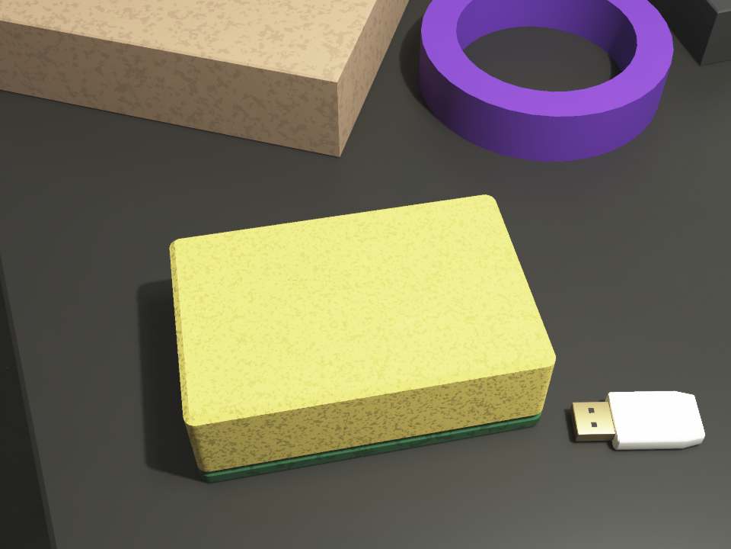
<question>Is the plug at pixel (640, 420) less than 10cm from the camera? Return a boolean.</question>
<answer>false</answer>
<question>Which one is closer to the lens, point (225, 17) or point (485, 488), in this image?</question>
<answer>point (485, 488)</answer>
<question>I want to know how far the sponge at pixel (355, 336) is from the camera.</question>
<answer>28.5cm</answer>
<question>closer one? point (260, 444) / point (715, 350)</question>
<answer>point (260, 444)</answer>
